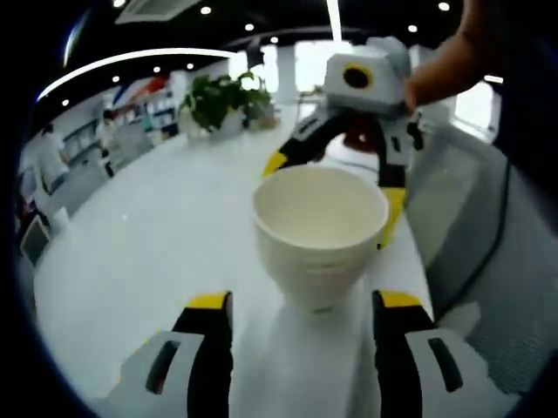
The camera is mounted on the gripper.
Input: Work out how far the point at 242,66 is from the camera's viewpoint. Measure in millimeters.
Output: 3960 millimetres
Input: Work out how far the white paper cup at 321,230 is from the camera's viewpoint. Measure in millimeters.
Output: 127 millimetres
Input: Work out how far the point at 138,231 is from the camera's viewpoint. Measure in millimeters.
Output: 251 millimetres
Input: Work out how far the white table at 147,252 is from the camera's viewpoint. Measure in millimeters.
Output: 212 millimetres
